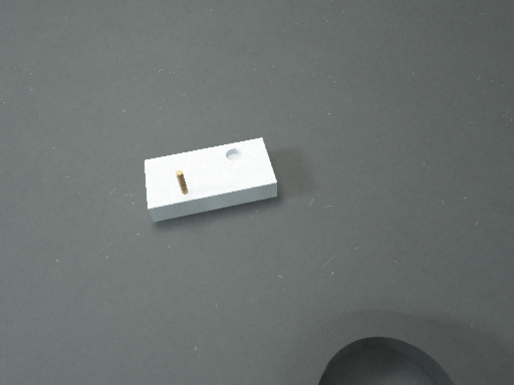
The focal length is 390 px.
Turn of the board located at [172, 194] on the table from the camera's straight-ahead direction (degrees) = 80
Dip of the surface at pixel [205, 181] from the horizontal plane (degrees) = 0
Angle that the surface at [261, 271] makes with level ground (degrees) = 0
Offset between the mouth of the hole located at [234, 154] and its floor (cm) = 0.6
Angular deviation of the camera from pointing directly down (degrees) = 37
